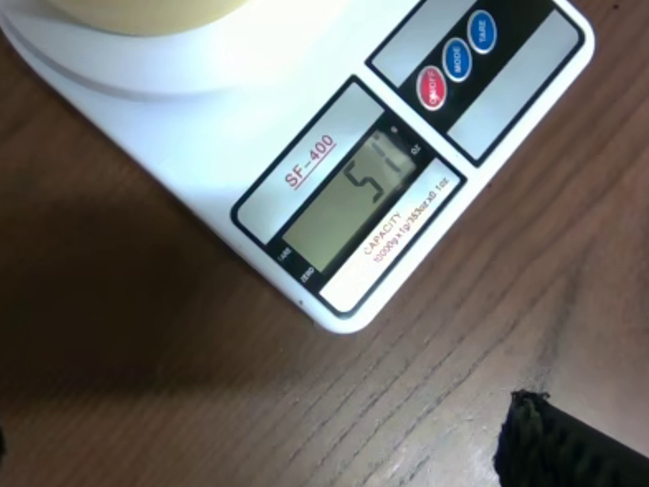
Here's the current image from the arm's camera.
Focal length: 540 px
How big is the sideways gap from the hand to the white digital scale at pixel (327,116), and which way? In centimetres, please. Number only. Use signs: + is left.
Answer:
-2.6
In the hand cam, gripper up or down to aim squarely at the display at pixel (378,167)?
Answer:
up
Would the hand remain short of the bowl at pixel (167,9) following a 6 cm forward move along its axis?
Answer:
yes
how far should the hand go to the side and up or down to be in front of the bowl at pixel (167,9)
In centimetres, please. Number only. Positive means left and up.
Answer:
[2.3, 6.5]
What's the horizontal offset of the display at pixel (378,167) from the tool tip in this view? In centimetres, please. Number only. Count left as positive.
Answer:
-4.3
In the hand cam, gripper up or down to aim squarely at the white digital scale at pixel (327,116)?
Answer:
up
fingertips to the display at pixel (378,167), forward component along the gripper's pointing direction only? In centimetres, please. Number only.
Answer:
10.5
